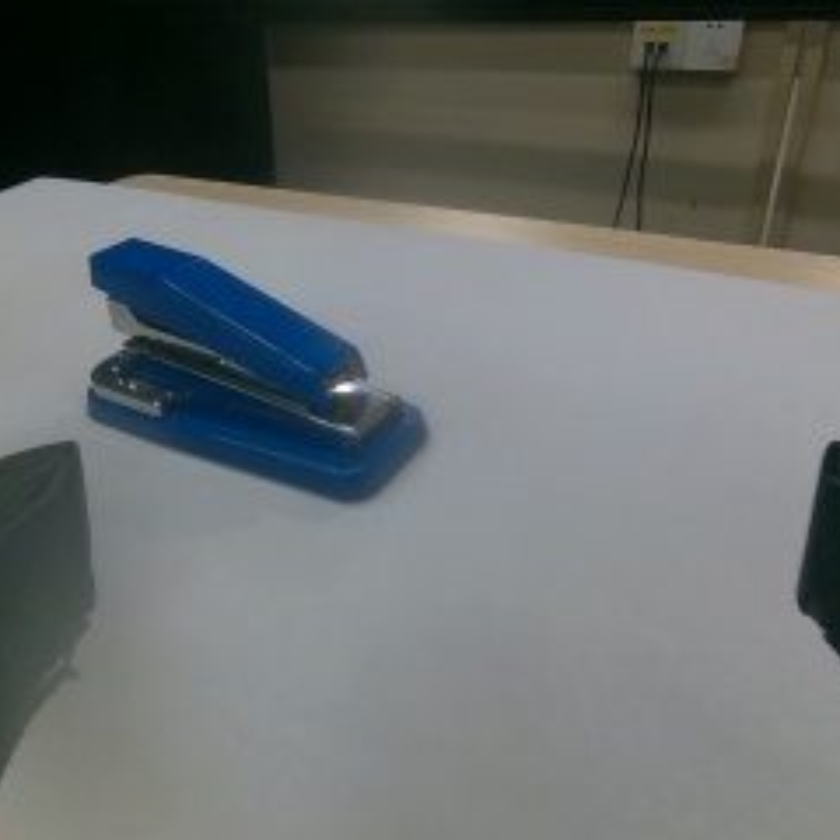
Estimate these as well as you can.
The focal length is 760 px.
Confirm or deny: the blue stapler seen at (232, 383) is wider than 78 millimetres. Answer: No.
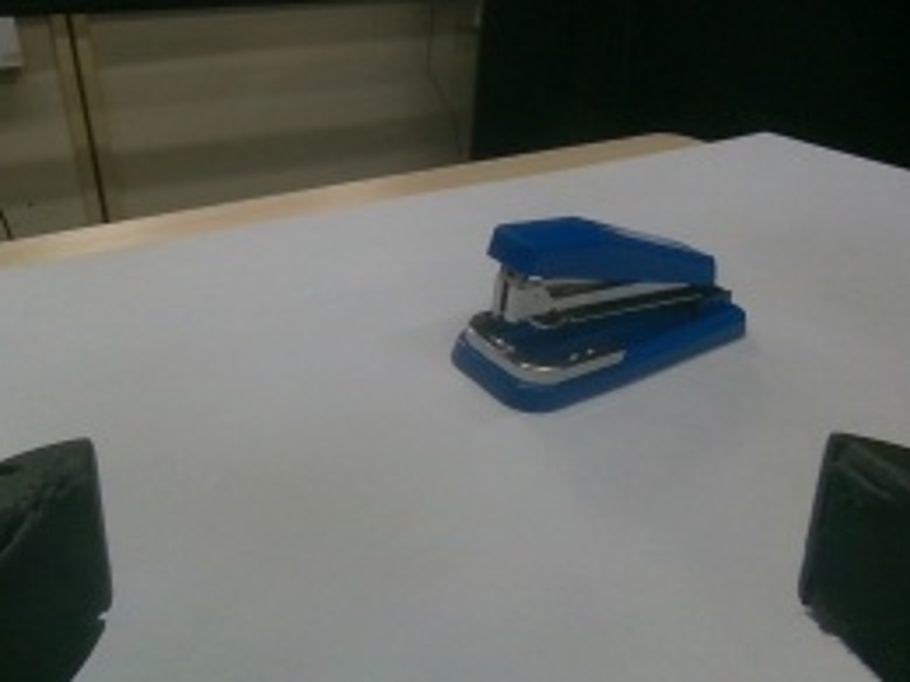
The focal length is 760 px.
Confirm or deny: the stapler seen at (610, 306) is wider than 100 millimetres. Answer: No.
